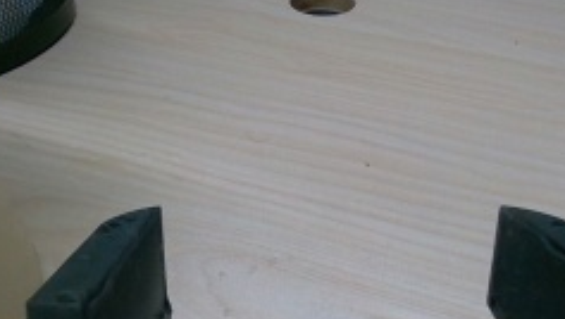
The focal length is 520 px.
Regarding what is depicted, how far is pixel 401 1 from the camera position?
402 mm

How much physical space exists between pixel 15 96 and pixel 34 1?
0.075 meters

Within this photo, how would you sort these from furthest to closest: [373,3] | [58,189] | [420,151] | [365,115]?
1. [373,3]
2. [365,115]
3. [420,151]
4. [58,189]

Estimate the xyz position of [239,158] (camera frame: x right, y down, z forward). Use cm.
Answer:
(-2.1, 0.0, 26.0)

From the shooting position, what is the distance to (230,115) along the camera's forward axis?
11.30 inches

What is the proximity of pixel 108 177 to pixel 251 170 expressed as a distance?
69 millimetres

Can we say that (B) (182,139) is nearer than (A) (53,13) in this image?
Yes

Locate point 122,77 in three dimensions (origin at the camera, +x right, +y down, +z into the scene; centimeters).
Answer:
(-9.7, -4.9, 31.9)

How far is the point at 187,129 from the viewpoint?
27.8 centimetres

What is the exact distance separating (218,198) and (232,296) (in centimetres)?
5.4

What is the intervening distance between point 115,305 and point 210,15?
336mm

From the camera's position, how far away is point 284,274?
0.203m

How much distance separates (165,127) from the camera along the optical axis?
280 mm

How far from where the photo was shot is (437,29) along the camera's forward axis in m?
0.366

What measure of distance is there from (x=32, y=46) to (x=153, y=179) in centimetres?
15.5

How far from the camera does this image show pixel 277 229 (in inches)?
8.74

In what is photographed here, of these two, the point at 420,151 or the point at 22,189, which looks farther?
the point at 420,151

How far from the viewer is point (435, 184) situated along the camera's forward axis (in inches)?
9.61

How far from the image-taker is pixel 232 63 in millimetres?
331

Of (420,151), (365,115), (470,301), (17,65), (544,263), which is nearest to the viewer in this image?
(544,263)

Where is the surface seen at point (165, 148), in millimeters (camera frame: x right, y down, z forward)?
(-59, -5, 265)

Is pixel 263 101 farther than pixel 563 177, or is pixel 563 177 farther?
pixel 263 101

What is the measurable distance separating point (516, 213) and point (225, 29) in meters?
0.302
